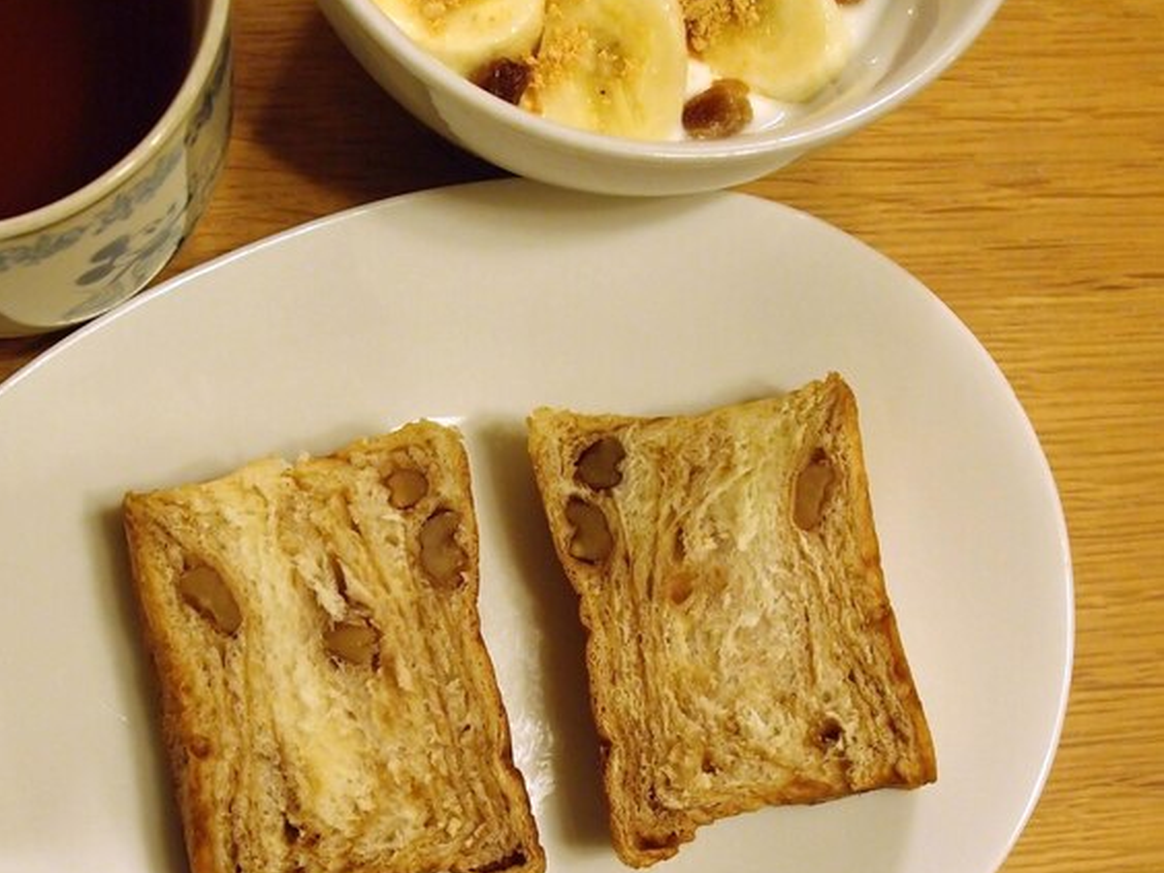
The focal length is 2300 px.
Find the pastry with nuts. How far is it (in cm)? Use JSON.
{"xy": [731, 609], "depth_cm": 39.3}
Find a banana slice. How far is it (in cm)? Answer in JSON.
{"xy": [611, 38], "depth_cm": 37.5}
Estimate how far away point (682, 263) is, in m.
0.401
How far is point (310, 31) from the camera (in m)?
0.415
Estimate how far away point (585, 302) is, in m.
0.401
